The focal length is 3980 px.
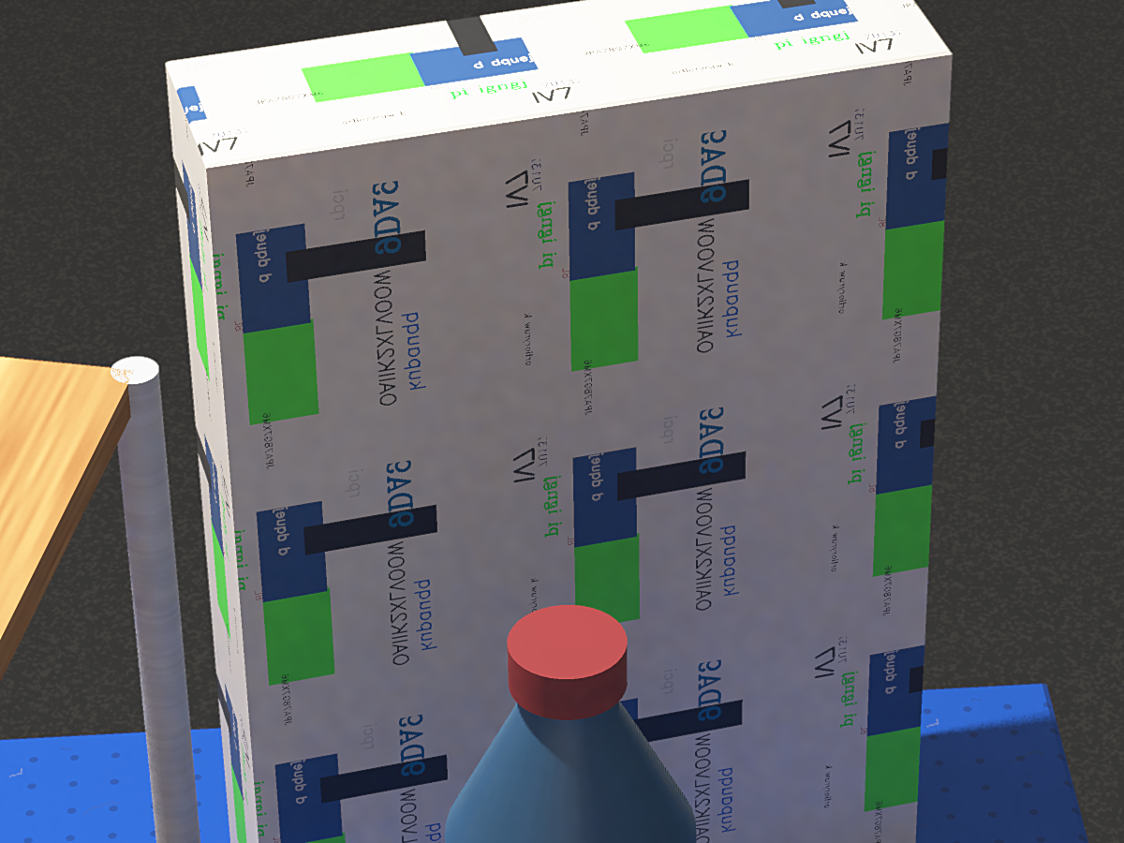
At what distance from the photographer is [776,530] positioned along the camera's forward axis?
1145mm

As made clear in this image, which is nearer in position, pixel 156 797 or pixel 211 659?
pixel 156 797

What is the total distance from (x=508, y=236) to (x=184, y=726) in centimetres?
15.6

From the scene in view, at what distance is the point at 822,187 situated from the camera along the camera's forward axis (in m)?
1.082

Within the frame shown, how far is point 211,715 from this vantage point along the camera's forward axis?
7.965ft

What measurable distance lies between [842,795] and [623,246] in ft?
0.723

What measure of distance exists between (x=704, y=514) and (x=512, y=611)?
2.41 inches

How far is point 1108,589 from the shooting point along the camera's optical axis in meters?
2.517

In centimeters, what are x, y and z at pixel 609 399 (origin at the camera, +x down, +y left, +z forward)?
(-0.6, -1.3, 110.3)

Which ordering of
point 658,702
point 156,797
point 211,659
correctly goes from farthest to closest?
point 211,659 → point 658,702 → point 156,797

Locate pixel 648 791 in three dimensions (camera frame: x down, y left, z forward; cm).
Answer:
(9.4, -2.2, 101.0)

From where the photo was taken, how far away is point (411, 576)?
1.119 meters

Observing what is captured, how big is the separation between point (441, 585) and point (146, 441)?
0.153 metres

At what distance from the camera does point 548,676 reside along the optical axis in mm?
983

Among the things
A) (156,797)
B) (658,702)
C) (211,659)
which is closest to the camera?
(156,797)

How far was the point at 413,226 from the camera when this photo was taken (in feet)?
3.458

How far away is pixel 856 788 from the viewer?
1210 mm

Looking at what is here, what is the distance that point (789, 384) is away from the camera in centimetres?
111.7

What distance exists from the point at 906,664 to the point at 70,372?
0.311m

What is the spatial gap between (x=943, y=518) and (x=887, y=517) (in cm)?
143.6

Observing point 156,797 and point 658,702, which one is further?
point 658,702

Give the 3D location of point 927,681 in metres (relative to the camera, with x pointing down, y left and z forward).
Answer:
(0.159, -0.224, 2.444)
